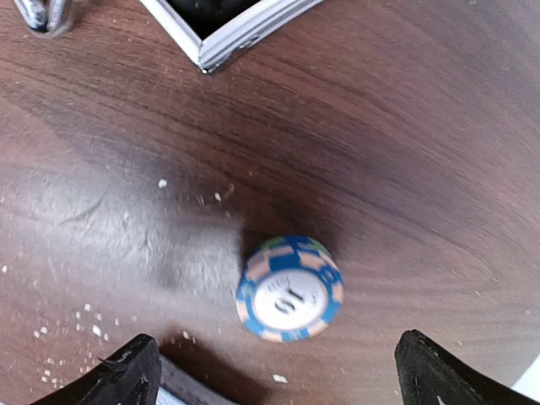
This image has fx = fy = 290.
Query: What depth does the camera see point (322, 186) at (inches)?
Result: Around 4.3 inches.
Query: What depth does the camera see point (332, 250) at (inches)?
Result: Around 4.7 inches.
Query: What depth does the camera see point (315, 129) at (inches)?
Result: Around 4.0 inches.
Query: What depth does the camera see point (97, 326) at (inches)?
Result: Around 4.6 inches.
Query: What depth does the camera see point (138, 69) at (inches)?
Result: Around 3.4 inches.
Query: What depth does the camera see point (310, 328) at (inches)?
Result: Around 4.1 inches.
